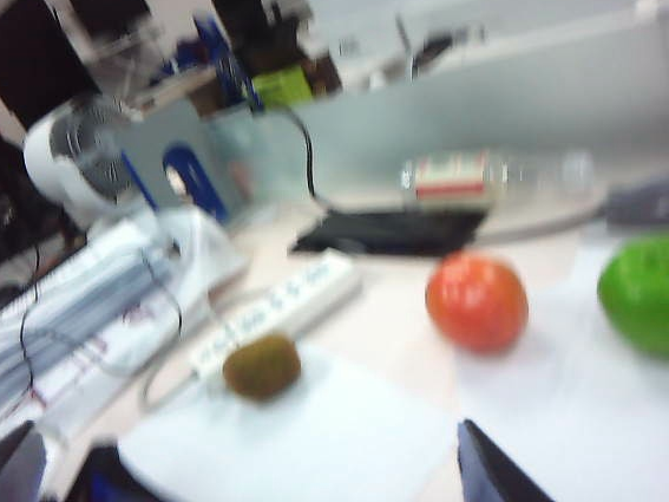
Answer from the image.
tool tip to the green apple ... 320 mm.
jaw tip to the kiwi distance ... 392 mm.
